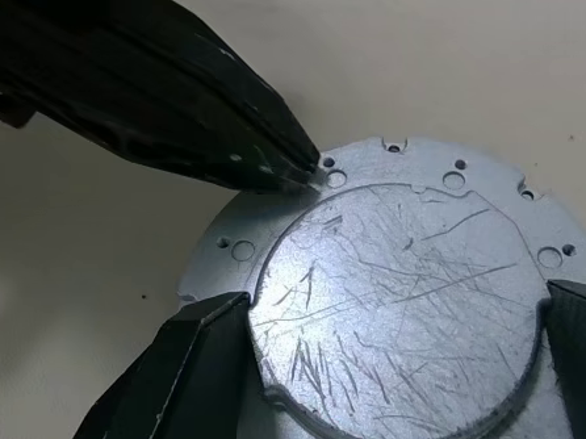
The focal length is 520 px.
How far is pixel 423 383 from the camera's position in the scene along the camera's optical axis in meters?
0.09

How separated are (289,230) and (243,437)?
41 millimetres

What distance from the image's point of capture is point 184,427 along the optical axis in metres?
0.07

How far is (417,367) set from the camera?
89 millimetres

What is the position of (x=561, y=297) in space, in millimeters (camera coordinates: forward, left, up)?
(88, -48, -14)

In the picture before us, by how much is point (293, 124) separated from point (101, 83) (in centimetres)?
3.8

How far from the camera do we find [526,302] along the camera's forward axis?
0.09m

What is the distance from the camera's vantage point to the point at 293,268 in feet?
0.34

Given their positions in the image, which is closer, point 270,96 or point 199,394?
point 199,394

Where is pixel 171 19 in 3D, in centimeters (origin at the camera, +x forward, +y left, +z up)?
(10.2, 2.3, 3.8)

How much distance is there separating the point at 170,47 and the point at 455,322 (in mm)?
73

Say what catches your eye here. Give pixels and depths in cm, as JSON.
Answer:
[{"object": "motor housing", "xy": [394, 352], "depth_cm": 9.1}]

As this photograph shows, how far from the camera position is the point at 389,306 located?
95mm

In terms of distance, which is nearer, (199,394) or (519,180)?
(199,394)

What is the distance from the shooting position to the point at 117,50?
0.10 meters

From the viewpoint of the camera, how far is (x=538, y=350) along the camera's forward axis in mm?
89
